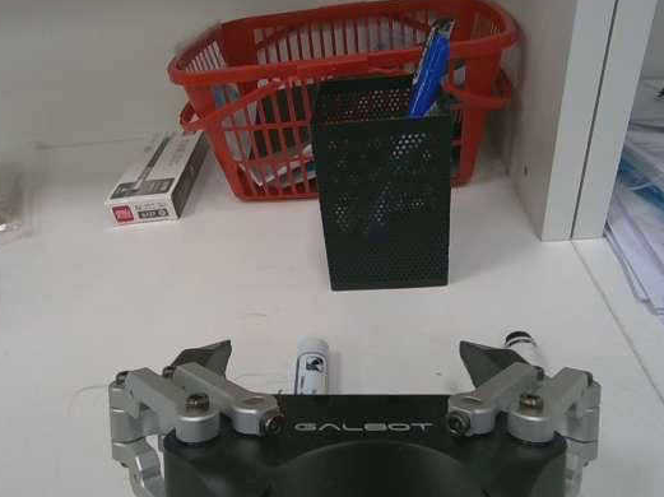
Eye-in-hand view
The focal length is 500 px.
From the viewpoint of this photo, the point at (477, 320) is 27.8 cm away.
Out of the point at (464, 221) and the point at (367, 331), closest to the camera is the point at (367, 331).
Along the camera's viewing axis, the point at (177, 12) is 47.7 cm out.
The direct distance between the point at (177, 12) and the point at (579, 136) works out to 38.8 cm.
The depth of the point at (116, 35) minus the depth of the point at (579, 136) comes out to 20.9 cm.
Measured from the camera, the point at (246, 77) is 32.5 cm away.
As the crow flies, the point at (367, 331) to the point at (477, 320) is 6.1 cm.
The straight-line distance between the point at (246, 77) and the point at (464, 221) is 18.1 cm.
